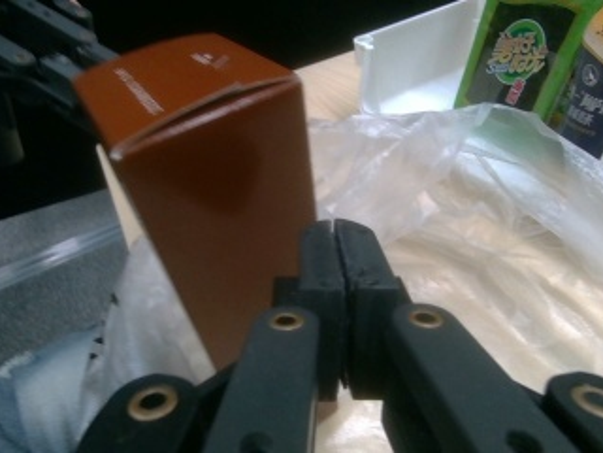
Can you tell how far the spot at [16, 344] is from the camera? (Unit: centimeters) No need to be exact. 108
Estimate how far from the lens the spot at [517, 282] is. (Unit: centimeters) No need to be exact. 27
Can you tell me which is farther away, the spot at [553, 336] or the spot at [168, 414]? spot at [553, 336]
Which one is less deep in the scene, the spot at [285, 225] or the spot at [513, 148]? spot at [285, 225]
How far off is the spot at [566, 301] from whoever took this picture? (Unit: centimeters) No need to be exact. 25
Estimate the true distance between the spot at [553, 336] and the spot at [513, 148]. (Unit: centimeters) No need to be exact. 11
